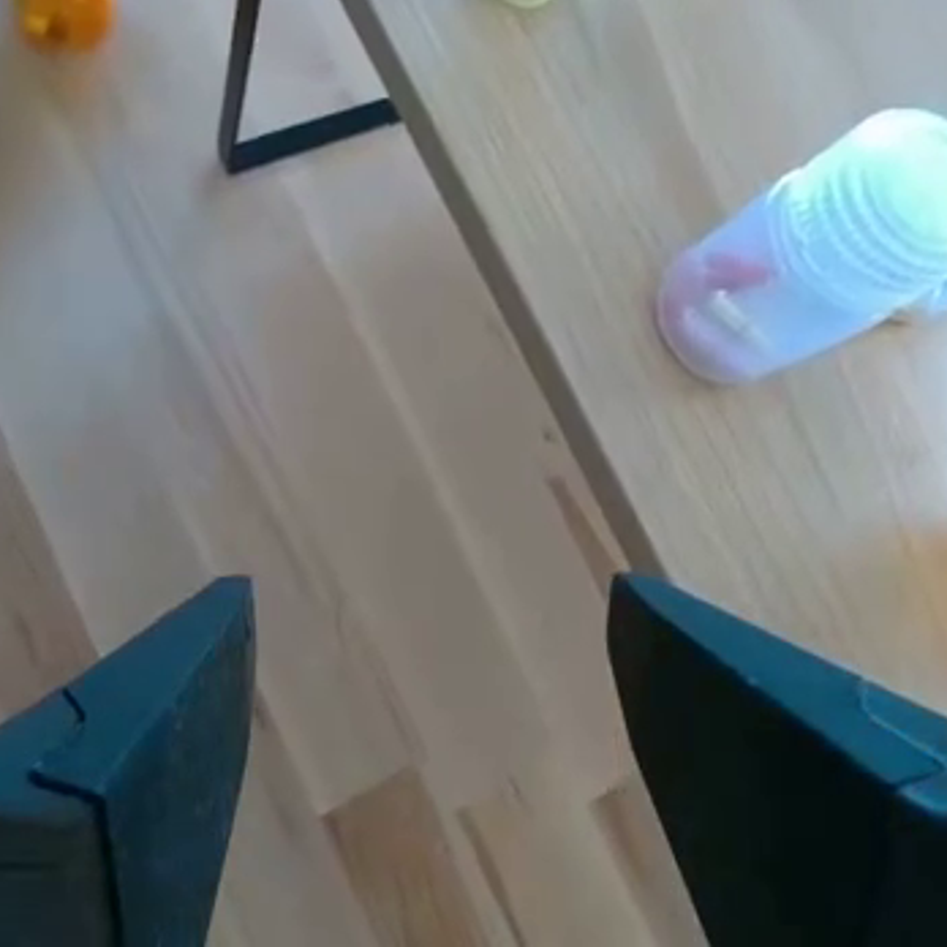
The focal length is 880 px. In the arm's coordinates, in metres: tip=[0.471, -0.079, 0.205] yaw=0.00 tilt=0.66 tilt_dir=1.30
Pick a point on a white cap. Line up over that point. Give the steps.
White cap: pixel (885, 221)
Where the gripper would land: (269, 671)
Error right in the picture ~ 0.082 m
Error up in the picture ~ 0.067 m
Picture right, in the arm's axes = (cos(yaw), sin(yaw)) = (cos(0.00), sin(0.00)) = (1.000, 0.000)
Picture up, in the arm's axes = (-sin(yaw), cos(yaw)) = (0.000, 1.000)
Move = error right * picture right + error up * picture up = 0.082 * (1.000, 0.000) + 0.067 * (0.000, 1.000) = (0.082, 0.067) m
Target = tip + move = (0.471, -0.079) + (0.082, 0.067) = (0.553, -0.012) m
Distance to move = sqrt(0.082**2 + 0.067**2) = 0.106 m
Already lined up (within 0.02 m)? 0.106 >= 0.02, so no
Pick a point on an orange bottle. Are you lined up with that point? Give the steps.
Orange bottle: pixel (58, 31)
Where the gripper would land: (269, 671)
Error right in the picture ~ -0.091 m
Error up in the picture ~ 0.239 m
Picture right, in the arm's axes = (cos(yaw), sin(yaw)) = (cos(0.00), sin(0.00)) = (1.000, 0.000)
Picture up, in the arm's axes = (-sin(yaw), cos(yaw)) = (0.000, 1.000)
Move = error right * picture right + error up * picture up = -0.091 * (1.000, 0.000) + 0.239 * (0.000, 1.000) = (-0.091, 0.239) m
Target = tip + move = (0.471, -0.079) + (-0.091, 0.239) = (0.380, 0.160) m
Distance to move = sqrt((-0.091)**2 + 0.239**2) = 0.256 m
Lined up (within 0.02 m)? 0.256 >= 0.02, so no
